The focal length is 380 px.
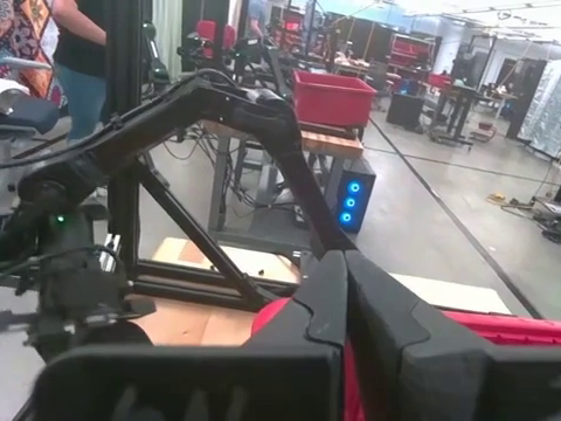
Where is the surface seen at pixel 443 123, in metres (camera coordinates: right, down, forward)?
(2.481, -1.326, 5.564)

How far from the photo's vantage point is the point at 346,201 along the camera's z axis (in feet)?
8.837

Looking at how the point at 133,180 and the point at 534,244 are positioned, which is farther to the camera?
the point at 534,244

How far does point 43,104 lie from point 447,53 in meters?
4.861

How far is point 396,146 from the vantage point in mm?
5126

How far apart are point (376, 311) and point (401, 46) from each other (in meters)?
5.816

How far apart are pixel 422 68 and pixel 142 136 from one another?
18.375 feet

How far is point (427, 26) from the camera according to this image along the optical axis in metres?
4.920

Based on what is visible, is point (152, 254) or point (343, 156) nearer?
point (152, 254)

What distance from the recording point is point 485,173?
187.47 inches

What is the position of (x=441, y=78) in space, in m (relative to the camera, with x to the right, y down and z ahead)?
(2.293, -1.876, 5.207)

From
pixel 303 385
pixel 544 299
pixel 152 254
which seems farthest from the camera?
pixel 544 299

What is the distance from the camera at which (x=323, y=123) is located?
199.8cm

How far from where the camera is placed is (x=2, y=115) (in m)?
2.149

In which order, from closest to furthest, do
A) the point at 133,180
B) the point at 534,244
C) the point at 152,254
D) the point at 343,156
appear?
the point at 133,180 → the point at 152,254 → the point at 343,156 → the point at 534,244

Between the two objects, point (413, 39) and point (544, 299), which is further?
point (413, 39)

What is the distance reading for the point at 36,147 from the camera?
2.983m

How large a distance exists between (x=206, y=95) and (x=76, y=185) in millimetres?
169

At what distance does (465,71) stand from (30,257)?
19.157 feet

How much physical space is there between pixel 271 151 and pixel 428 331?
426mm

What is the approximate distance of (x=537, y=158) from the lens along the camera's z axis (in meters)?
4.838

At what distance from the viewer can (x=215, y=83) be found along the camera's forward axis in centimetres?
44.1

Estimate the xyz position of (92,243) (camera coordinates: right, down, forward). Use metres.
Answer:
(-0.214, 0.038, 0.451)
